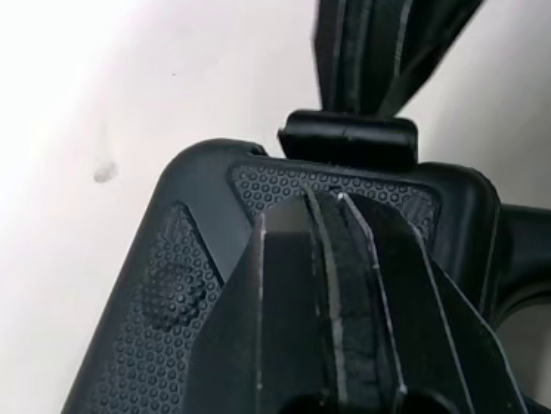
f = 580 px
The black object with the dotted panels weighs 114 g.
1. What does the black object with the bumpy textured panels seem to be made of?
It looks like it is made of molded black plastic.
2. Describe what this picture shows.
A close-up from a gripper camera shows dark ridged fingers over a black object with dotted, textured panels, resting on a whitish surface.
3. The point at [346, 138] and the spot at pixel [432, 309]: which one is nearer to the camera?
The spot at pixel [432, 309]
4. In this picture, how far from the camera is the spot at pixel [272, 260]? Roughly is fine.
0.07 metres
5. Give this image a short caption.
Black textured case on a pale surface
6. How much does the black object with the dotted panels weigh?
114 g
